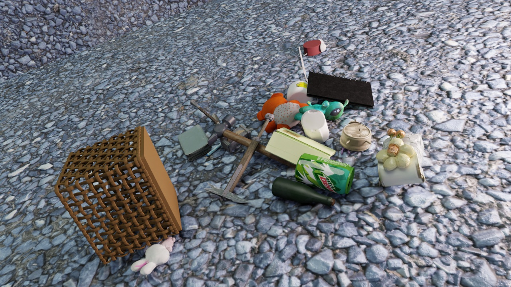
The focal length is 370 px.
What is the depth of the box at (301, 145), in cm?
109.9
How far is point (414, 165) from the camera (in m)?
0.91
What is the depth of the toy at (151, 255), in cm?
94.9
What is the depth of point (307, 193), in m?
0.95
